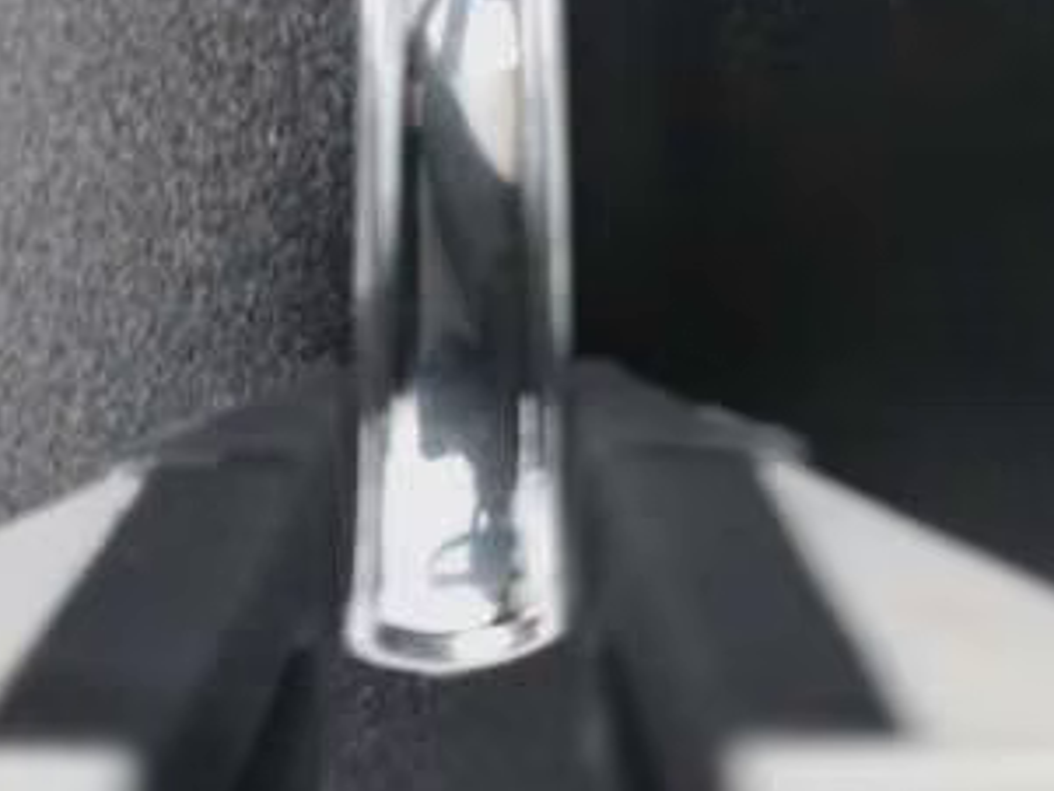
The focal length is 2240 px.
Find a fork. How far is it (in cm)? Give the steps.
Location: (456, 194)
Opposite edges: (358, 120), (565, 120)
Size in the image = 565 - 358 = 207 px
Real size ≈ 1.4 cm
Distance from the camera = focal length × real size / size in the image = 2240 × 1.4 / 207 = 15.1 cm
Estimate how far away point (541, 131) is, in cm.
14.4
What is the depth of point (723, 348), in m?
0.158
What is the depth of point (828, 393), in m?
0.158
